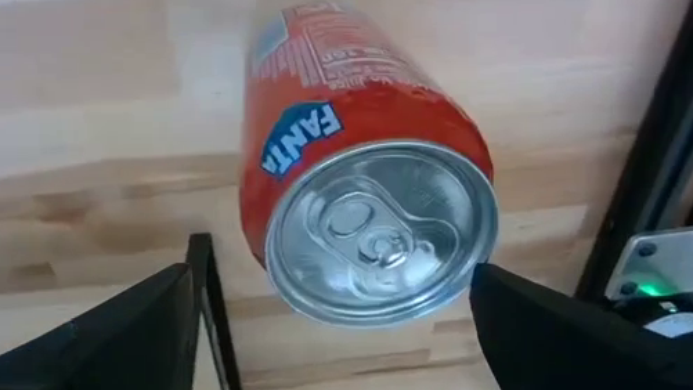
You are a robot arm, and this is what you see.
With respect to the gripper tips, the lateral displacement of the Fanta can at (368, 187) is 0.7 cm to the right.
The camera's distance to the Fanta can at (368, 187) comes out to 11.2 cm.
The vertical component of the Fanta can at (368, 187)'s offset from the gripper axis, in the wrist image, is 2.3 cm up.
